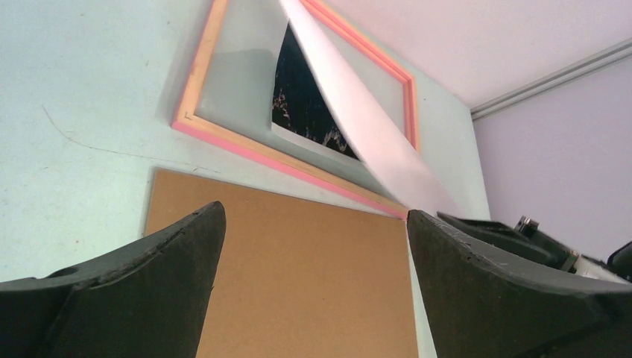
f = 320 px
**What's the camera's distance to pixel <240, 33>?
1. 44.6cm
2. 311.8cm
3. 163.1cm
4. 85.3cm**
1

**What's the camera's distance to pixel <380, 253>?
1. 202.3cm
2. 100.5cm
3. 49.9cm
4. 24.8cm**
3

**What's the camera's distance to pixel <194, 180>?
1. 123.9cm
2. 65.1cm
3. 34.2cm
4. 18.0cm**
3

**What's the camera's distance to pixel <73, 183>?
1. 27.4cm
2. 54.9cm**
1

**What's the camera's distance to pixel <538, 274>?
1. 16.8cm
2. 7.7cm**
2

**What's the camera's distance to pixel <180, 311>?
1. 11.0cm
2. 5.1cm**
1

